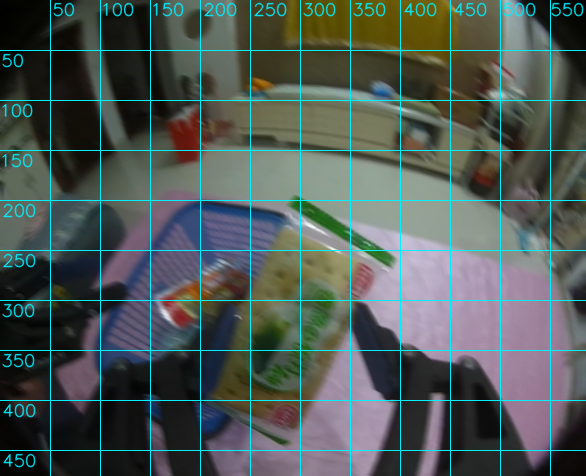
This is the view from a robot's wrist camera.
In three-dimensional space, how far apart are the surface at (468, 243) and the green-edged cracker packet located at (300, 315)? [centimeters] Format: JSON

{"result_cm": 124}

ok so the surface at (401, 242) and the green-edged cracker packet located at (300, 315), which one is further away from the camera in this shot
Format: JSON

{"result": "surface at (401, 242)"}

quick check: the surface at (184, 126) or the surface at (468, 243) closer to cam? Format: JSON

{"result": "surface at (468, 243)"}

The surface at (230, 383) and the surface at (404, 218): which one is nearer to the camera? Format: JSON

{"result": "surface at (230, 383)"}

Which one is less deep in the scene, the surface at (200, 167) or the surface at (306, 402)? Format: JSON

{"result": "surface at (306, 402)"}

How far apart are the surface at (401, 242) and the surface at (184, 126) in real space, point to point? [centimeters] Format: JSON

{"result_cm": 147}

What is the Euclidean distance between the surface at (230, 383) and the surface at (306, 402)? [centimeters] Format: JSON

{"result_cm": 4}

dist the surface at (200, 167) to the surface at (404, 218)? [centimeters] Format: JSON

{"result_cm": 132}

